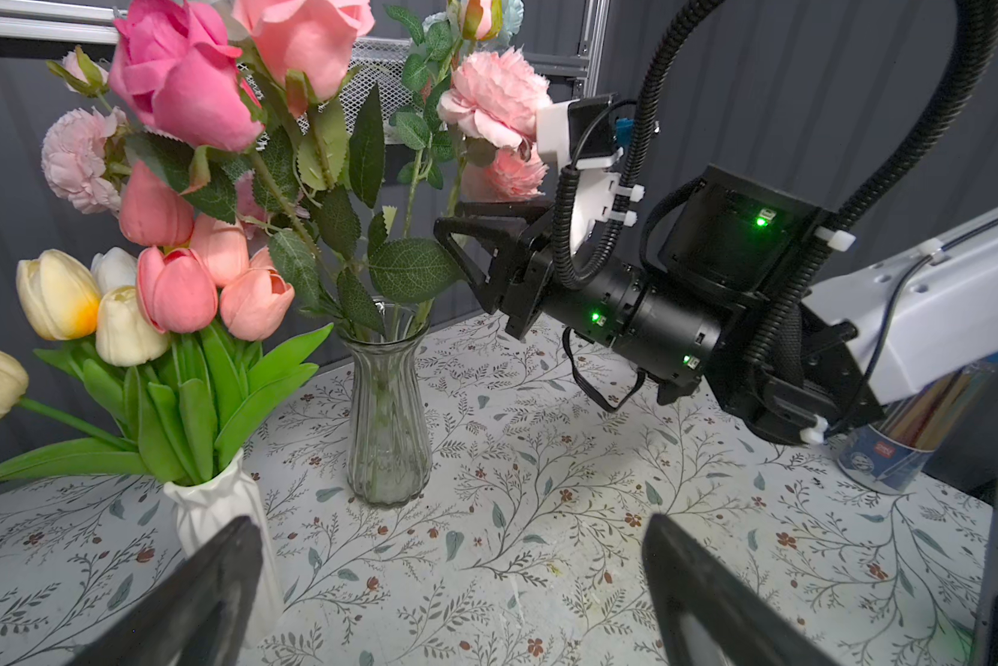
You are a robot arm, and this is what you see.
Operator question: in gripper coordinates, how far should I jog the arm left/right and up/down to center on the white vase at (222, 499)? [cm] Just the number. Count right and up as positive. (-16.1, -15.7)
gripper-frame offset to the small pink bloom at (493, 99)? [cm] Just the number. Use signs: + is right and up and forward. (+2.8, +8.2, +21.0)
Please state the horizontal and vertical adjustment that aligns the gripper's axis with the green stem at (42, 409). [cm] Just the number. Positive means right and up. (-21.1, -5.2)
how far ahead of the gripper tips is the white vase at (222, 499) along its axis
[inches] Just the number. 5.3
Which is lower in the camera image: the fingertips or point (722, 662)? point (722, 662)
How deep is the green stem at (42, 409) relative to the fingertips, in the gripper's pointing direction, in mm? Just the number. 102
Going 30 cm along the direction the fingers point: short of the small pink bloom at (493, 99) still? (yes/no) no
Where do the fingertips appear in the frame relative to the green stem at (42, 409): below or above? below
